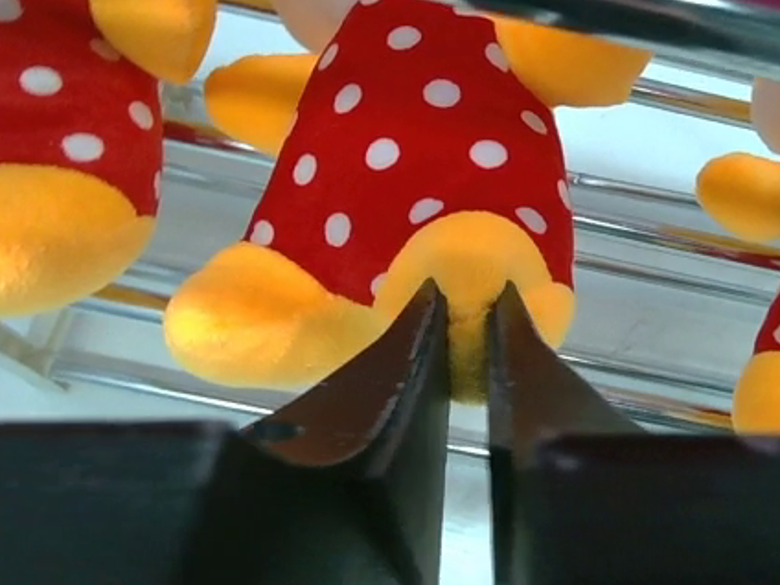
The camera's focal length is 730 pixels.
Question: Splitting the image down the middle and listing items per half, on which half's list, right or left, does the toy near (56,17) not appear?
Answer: right

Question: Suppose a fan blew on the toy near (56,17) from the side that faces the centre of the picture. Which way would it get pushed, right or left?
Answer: left

